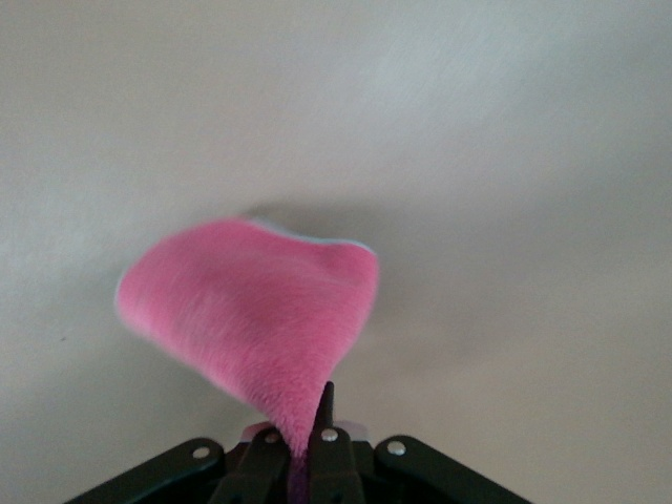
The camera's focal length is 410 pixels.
Comparing the cloth at (253, 316) with the spot at pixel (63, 479), the object at greater depth is the spot at pixel (63, 479).
The distance between the lens and the spot at pixel (386, 280) is 28 cm.
Measured from the camera, the spot at pixel (64, 291) is 27 cm away.
